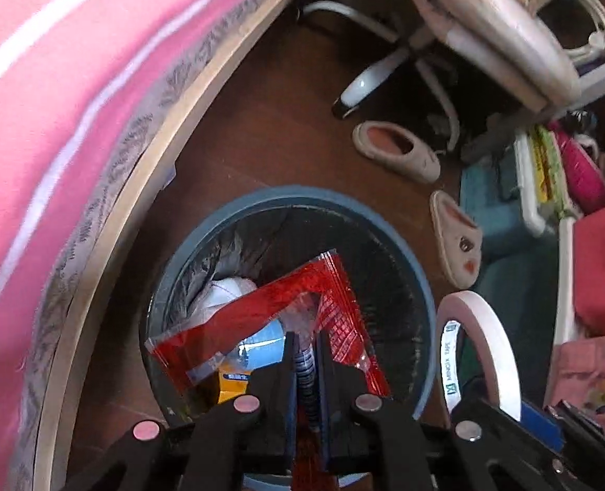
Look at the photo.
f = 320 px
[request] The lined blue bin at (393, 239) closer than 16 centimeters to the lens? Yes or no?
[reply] no
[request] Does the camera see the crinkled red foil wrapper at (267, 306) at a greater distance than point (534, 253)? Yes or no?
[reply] no
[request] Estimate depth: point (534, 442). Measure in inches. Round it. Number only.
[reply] 3
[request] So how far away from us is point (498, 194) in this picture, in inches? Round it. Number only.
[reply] 28
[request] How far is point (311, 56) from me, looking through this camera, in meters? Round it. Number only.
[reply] 0.75
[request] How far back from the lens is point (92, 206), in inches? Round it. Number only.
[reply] 8
